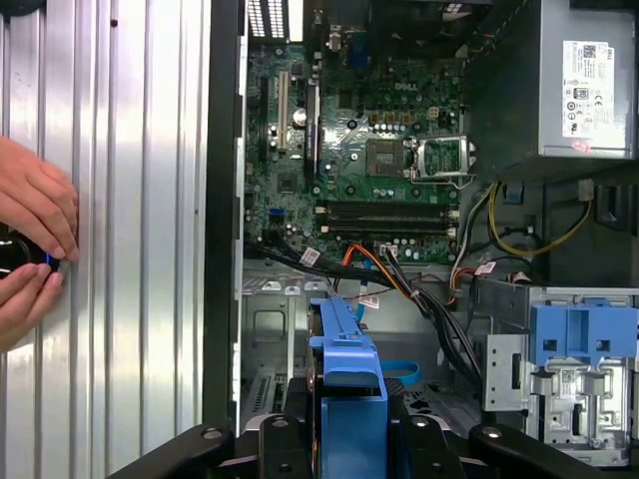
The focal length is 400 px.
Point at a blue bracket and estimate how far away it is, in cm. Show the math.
Location: (355, 398)
Opposite edges: (324, 390), (384, 385)
Size in the image = √((384 - 324)² + (390 - 385)²) = 60 px
Physical size ≈ 2.0 cm
Distance = focal length · physical size / size in the image = 400 · 2.0 / 60 = 13.3 cm
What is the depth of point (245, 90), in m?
0.296
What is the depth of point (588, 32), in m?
0.316
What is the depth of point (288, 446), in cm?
9.8
